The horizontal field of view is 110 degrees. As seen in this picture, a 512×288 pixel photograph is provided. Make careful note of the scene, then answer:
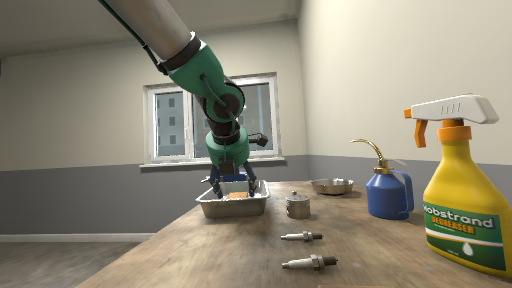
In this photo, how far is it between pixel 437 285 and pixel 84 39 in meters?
3.690

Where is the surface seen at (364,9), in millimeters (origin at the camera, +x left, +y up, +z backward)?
(-412, 510, -684)

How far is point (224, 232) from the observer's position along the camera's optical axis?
0.377 m

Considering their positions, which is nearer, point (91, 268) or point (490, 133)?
point (490, 133)

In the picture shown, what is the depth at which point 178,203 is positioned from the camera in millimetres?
2301

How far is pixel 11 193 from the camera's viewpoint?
258.4cm

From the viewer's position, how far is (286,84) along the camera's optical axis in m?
2.223

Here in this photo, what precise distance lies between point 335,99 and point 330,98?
9.5cm

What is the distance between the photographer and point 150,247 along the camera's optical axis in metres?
0.330

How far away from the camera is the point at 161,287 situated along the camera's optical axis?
225 mm

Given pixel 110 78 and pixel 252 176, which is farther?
pixel 110 78

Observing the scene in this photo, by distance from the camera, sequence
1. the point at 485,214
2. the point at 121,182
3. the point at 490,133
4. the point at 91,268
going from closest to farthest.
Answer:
1. the point at 485,214
2. the point at 490,133
3. the point at 91,268
4. the point at 121,182

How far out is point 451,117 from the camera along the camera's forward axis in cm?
24.6

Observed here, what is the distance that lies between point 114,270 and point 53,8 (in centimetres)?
301.9

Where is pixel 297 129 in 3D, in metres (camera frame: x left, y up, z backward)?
(-0.502, 0.175, -2.181)

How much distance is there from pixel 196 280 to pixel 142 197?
260.2 cm

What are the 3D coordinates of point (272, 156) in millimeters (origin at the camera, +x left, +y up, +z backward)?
(-209, -158, -2283)

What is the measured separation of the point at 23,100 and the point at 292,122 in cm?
389.2

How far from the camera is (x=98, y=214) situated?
2.417 meters

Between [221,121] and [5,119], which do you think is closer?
[221,121]

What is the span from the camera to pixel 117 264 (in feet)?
0.923

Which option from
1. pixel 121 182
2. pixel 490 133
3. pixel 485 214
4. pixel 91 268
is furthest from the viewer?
pixel 121 182

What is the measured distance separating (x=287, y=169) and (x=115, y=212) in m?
2.333
